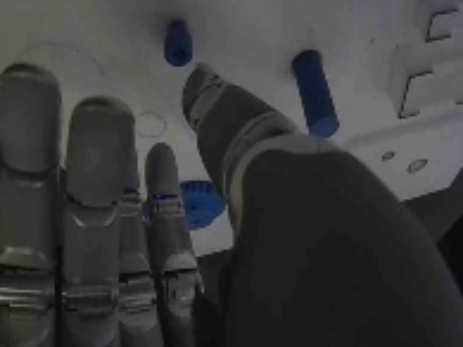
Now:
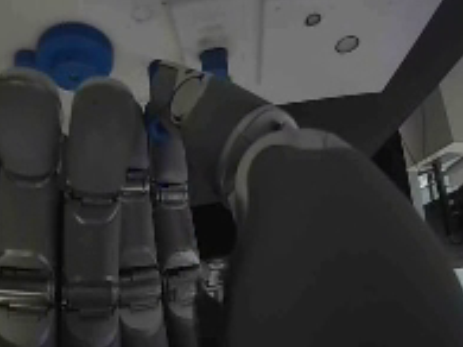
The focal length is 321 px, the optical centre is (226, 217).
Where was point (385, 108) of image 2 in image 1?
[454, 197]
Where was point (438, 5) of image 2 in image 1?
out of view
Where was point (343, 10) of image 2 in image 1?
[413, 143]
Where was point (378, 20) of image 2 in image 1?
[442, 142]
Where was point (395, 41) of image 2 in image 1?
[457, 152]
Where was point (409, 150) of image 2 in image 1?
out of view
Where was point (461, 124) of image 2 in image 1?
out of view
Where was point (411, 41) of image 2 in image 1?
out of view
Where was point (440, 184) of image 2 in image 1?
out of view
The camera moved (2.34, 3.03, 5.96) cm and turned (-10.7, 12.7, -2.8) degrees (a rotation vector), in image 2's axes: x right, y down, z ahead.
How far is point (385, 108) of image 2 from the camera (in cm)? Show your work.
Match in image 1: (454, 197)
Lens distortion: too large to triangulate
Depth ≈ 39.8 cm
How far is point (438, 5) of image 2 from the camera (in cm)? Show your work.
Match in image 1: out of view, so can't triangulate
Depth ≈ 21.9 cm
